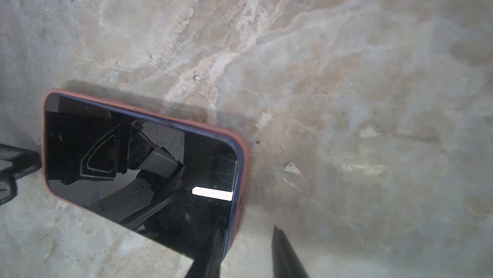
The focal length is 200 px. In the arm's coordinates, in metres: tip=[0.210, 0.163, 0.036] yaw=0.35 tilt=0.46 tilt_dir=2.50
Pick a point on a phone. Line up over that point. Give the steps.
Phone: pixel (155, 171)
Going straight down, the gripper lands at: (255, 214)
Gap right in the image ≈ -0.060 m
Gap up in the image ≈ 0.024 m
Image right, in the arm's axes = (cos(yaw), sin(yaw)) = (cos(0.35), sin(0.35)) = (0.939, 0.343)
Image up, in the arm's axes = (-sin(yaw), cos(yaw)) = (-0.343, 0.939)
Move = gap right × image right + gap up × image up = -0.060 × (0.939, 0.343) + 0.024 × (-0.343, 0.939) = (-0.065, 0.002) m
Target = tip + move = (0.210, 0.163) + (-0.065, 0.002) = (0.145, 0.165) m
Length of the move = √((-0.065)² + 0.002²) = 0.065 m
Lined up already (within 0.02 m)? 0.065 ≥ 0.02, so no
